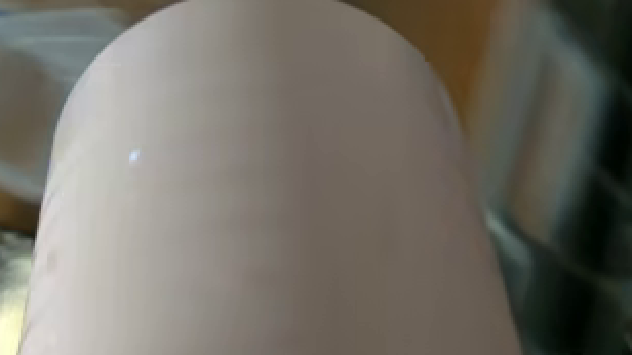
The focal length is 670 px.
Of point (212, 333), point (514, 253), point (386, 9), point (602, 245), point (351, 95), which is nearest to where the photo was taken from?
point (212, 333)

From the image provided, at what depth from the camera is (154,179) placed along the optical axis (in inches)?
3.44

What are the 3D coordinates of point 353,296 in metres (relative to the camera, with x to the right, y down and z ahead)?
(0.004, 0.014, 0.079)

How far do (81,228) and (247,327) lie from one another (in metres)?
0.03

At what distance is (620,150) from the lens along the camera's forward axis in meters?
0.22

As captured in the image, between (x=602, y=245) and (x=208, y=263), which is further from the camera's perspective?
(x=602, y=245)

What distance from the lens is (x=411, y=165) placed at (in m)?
0.10

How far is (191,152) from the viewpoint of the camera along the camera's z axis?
88mm

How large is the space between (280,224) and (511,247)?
12.3 cm

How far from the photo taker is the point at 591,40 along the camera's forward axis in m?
0.20

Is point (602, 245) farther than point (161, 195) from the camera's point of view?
Yes

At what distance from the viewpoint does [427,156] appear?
0.10 m

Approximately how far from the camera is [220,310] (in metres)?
0.07

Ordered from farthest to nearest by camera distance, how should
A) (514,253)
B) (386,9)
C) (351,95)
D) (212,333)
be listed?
(386,9) > (514,253) > (351,95) > (212,333)

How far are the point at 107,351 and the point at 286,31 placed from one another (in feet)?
0.17

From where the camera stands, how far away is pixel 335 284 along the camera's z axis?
7.9 cm

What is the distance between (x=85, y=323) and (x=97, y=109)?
3.6 cm

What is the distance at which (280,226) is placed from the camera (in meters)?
0.08

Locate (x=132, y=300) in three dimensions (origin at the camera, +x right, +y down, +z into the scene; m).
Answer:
(-0.022, 0.015, 0.078)

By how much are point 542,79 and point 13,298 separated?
0.54 metres

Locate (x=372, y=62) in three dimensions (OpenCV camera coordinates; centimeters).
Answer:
(0.9, -1.7, 10.4)
